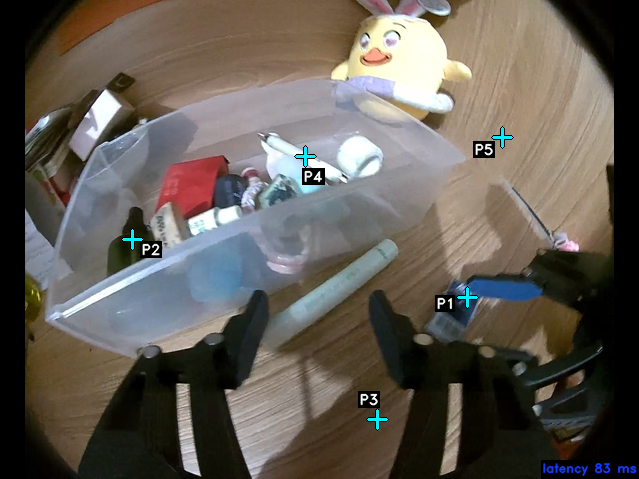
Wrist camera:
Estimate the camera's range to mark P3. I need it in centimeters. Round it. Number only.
10

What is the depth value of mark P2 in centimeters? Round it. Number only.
11

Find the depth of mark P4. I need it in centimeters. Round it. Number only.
18

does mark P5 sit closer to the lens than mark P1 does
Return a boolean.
false

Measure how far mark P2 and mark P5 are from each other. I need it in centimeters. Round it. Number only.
43

